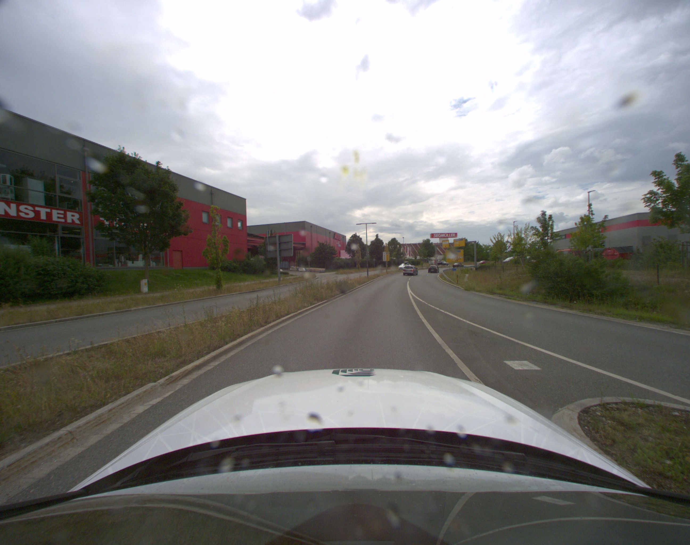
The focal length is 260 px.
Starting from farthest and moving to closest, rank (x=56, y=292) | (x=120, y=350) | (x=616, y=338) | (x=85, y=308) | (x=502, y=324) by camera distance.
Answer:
(x=56, y=292)
(x=85, y=308)
(x=502, y=324)
(x=616, y=338)
(x=120, y=350)

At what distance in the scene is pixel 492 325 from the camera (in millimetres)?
7552

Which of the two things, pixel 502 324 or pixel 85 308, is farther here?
pixel 85 308

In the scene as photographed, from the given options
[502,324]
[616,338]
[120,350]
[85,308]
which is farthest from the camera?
[85,308]

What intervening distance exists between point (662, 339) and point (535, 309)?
16.3 ft

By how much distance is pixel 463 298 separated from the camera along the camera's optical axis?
49.0 feet

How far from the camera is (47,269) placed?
1299 cm

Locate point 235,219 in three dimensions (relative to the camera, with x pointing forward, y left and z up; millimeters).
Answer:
(38679, 17105, 7641)

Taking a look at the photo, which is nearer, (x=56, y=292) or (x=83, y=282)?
(x=56, y=292)

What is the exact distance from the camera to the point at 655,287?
12091 millimetres

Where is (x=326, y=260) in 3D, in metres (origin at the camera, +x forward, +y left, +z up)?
(54.94, 4.99, 2.26)

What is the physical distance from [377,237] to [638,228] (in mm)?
52472

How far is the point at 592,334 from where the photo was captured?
6451mm

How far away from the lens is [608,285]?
536 inches

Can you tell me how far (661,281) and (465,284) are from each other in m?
12.1

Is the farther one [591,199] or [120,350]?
[591,199]

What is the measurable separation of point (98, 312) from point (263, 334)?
823 cm

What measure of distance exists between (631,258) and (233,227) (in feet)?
145

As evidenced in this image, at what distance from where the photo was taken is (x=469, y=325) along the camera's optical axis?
7.43m

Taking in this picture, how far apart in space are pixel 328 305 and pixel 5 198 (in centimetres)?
2409

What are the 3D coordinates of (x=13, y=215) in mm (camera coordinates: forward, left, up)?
(17630, 22950, 3735)

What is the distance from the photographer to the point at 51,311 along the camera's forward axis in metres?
10.3

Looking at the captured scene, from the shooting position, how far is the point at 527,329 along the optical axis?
6.97 m
